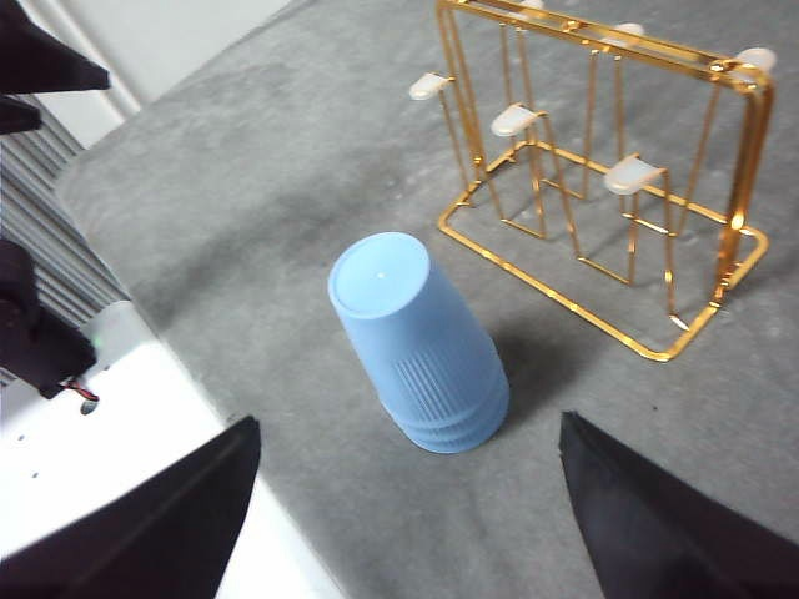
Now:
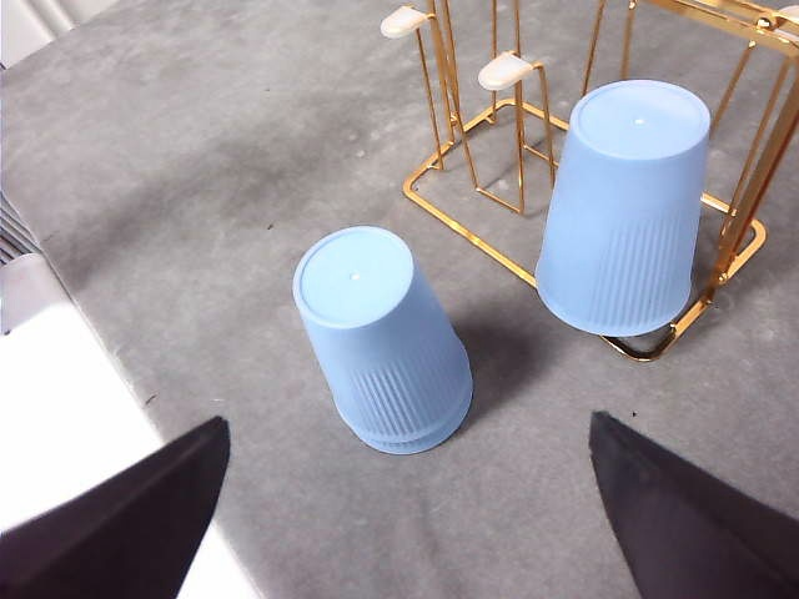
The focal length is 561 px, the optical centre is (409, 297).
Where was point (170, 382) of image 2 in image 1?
[246, 402]
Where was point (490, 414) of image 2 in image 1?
[525, 415]
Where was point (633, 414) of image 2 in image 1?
[654, 408]
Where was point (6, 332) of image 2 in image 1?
[105, 368]
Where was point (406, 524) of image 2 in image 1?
[456, 513]
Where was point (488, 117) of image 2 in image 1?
[510, 157]
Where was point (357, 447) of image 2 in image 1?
[410, 449]
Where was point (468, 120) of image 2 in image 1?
[491, 161]
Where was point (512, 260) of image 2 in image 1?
[538, 279]
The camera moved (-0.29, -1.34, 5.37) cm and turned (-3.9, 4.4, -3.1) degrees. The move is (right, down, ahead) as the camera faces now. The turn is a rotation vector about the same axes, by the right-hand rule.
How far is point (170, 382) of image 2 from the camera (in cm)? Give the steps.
In image 1: (246, 402)
Lens distortion: small
Corrected for the turn = (246, 402) rotated by (3.9, -4.4, 3.1) degrees = (195, 355)
Shift in y = 355 - 382 = -27 px
Pixels from centre = 355 - 297 = 58 px
Depth = (focal length * move down - pixels from centre * move ahead) / shift = (561 * (-1.34) - 58 * 5.37) / (-27) = (-751.74 - 311.46) / (-27) = -1063.2 / (-27) = 39.4 cm
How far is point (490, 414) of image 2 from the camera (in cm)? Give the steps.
In image 1: (525, 415)
Lens distortion: small
Corrected for the turn = (525, 415) rotated by (3.9, -4.4, 3.1) degrees = (474, 379)
Shift in y = 379 - 414 = -35 px
Pixels from centre = 379 - 297 = 82 px
Depth = (focal length * move down - pixels from centre * move ahead) / shift = (561 * (-1.34) - 82 * 5.37) / (-35) = (-751.74 - 440.34) / (-35) = -1192.08 / (-35) = 34.1 cm
